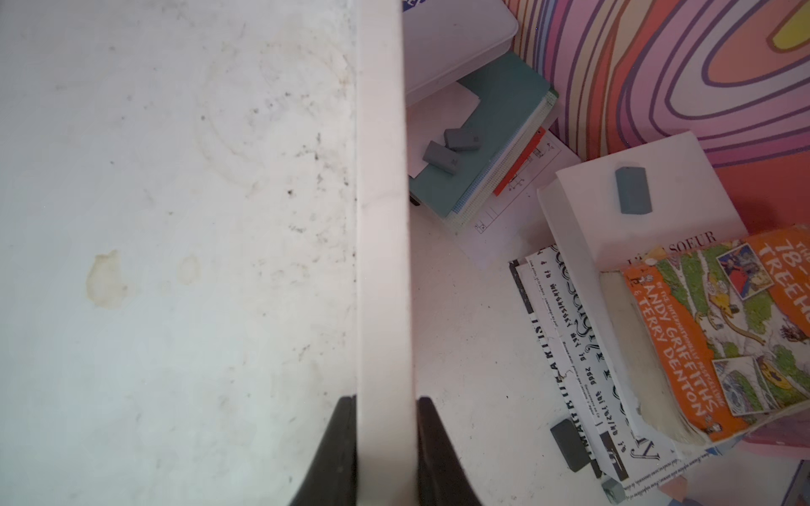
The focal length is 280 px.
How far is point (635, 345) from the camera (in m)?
0.241
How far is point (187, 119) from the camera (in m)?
0.116
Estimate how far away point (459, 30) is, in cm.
32.6
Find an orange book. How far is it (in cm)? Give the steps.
Location: (530, 148)
Edges: (496, 195), (543, 128)
Apparent span = sqrt((543 - 496)^2 + (195 - 128)^2) = 82 px
True span: about 11.0 cm
Distance = focal length * true span / apparent span = 280 * 11.0 / 82 = 37.6 cm
